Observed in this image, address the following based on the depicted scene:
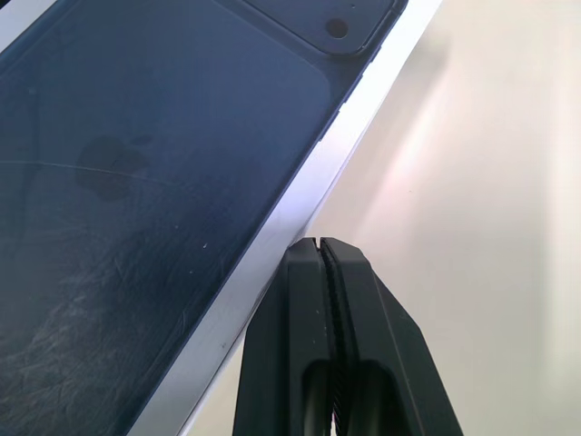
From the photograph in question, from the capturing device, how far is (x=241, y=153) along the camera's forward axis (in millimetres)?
99

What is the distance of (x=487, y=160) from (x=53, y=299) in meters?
0.154

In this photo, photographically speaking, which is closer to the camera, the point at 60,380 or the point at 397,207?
the point at 60,380

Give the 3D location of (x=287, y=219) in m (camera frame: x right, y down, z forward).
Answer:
(0.000, 0.000, 0.095)

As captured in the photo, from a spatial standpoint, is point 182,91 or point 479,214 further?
point 479,214

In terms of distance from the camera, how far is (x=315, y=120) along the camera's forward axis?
10.3 cm

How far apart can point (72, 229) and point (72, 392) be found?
0.124 feet

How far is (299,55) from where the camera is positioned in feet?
0.354

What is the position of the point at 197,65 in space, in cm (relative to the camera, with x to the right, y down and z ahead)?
(-2.6, -4.5, 10.5)

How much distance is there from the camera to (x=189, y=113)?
101 millimetres

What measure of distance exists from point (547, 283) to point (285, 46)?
0.419ft

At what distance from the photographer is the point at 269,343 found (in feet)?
0.208

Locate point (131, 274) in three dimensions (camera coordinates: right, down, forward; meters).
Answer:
(-0.038, 0.014, 0.087)

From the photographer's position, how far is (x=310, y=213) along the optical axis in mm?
96

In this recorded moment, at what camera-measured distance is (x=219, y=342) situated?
0.086 meters

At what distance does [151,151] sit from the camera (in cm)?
9.6

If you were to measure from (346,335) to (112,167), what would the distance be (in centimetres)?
7.2

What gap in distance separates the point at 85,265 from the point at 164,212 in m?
0.023

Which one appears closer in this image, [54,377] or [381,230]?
[54,377]

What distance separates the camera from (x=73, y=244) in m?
0.088

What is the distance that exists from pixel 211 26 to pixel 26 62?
5.1 cm
